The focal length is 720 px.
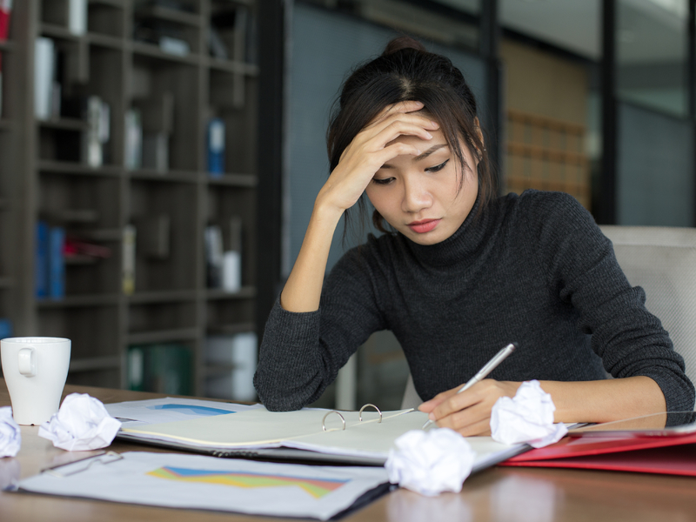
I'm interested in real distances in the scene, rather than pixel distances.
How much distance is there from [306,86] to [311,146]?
6.1 inches

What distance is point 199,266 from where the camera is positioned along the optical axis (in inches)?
143

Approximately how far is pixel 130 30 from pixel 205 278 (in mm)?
1270

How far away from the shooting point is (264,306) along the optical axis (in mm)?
1767

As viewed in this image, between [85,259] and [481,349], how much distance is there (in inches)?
98.7

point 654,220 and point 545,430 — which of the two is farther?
point 654,220

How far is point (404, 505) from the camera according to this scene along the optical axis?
53cm

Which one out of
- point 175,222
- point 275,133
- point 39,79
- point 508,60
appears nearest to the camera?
point 275,133

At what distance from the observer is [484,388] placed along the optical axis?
2.46 feet

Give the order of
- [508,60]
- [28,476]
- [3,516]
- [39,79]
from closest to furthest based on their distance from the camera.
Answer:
[3,516]
[28,476]
[39,79]
[508,60]

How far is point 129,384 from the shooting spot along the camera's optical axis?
11.3ft

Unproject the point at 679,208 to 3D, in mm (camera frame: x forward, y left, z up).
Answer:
(4039, -1869, 296)

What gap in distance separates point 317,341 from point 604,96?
8.94 feet

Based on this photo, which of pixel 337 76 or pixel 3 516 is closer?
pixel 3 516

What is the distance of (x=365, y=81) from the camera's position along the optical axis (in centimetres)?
116

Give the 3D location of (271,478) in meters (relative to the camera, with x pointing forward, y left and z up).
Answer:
(0.59, 0.06, -0.18)

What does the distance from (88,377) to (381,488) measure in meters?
3.01

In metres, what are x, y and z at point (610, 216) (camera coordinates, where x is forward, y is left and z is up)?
(3.41, -1.25, 0.21)

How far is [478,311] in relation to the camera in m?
1.20

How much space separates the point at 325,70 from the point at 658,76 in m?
2.78

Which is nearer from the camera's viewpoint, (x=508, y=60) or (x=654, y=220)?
(x=654, y=220)

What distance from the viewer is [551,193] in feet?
3.98

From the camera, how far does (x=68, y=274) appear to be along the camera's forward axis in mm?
3359
